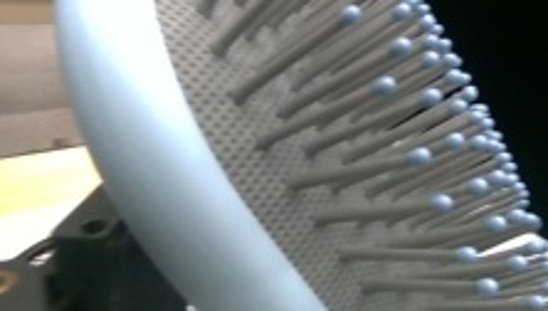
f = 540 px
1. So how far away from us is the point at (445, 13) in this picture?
1.38 meters
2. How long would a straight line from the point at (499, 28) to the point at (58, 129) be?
1.23 meters
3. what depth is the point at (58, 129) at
1.60 meters
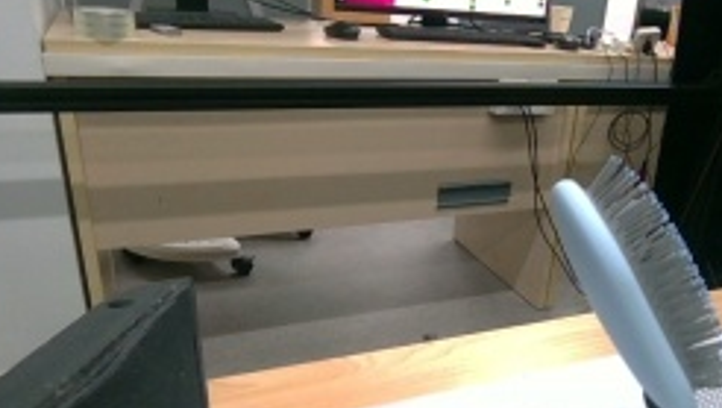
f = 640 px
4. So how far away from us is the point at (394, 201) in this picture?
1.58 meters
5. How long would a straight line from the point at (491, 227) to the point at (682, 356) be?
1.81 meters
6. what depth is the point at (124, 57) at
1.23 meters
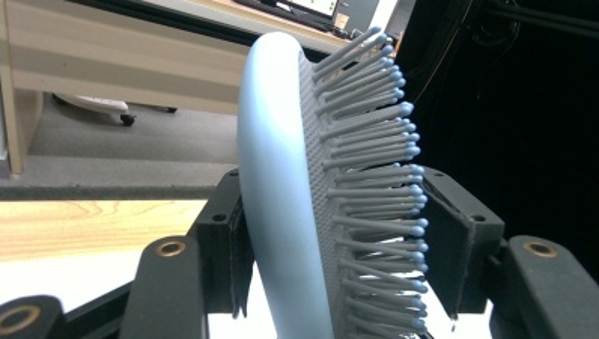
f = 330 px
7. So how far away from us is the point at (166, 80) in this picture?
1.22 meters
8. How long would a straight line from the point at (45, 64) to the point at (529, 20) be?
1.58 meters
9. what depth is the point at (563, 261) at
0.06 meters
